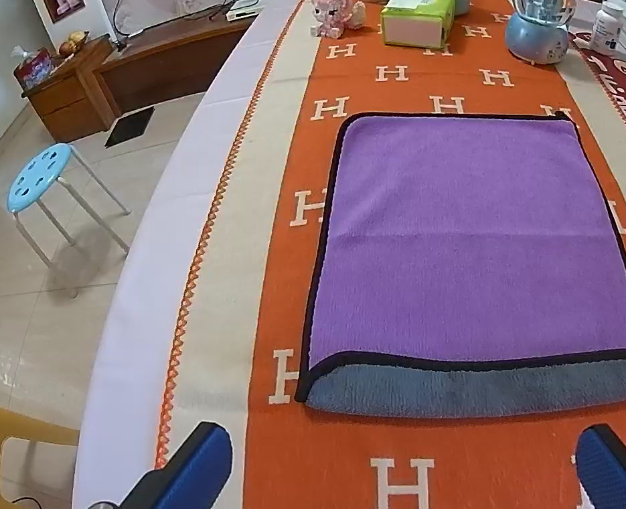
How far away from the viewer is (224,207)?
44.3cm

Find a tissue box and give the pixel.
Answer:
[418, 17]

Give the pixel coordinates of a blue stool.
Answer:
(41, 182)

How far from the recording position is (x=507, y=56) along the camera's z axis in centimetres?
55.4

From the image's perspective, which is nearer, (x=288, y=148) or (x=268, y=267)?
(x=268, y=267)

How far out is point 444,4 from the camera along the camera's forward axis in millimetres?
566

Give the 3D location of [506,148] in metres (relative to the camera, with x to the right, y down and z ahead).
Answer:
(0.209, -0.125, 0.414)

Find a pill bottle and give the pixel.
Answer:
(608, 27)

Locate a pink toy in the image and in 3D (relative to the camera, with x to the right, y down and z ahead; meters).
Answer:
(334, 11), at (0.015, -0.421, 0.626)

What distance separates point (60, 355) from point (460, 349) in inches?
60.28

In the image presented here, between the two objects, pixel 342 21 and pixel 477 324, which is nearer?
pixel 477 324

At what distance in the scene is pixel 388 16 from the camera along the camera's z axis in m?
0.568

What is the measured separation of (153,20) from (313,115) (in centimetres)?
231.6

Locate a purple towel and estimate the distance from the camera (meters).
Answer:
[472,245], 0.349 meters

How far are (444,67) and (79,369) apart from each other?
56.17 inches

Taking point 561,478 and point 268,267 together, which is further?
point 268,267

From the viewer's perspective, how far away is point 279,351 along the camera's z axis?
1.083ft

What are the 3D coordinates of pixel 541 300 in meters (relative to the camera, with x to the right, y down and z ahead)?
(0.189, 0.035, 0.304)

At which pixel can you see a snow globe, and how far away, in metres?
(539, 24), 0.483 metres

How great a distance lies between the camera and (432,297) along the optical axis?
0.327 meters

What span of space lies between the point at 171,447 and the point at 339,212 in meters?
0.261

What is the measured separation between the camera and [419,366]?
281 mm

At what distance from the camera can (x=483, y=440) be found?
0.834 ft
